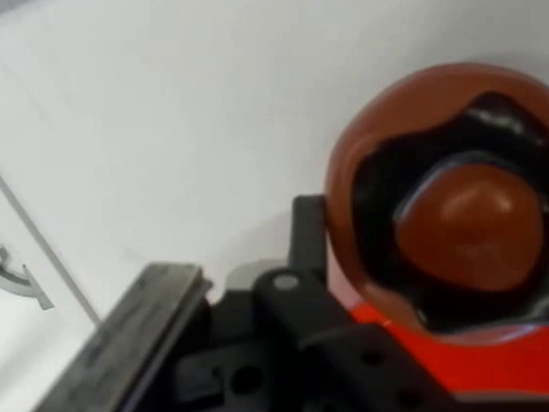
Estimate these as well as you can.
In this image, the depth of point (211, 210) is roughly 8.2 inches.
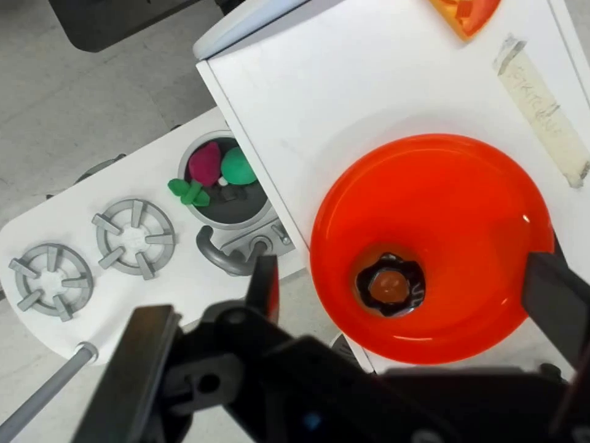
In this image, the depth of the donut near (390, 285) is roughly 13.4 inches.
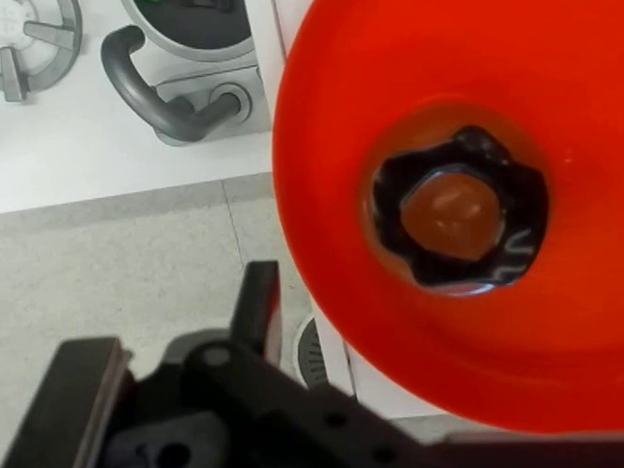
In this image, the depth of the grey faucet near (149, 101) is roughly 18.3 inches.
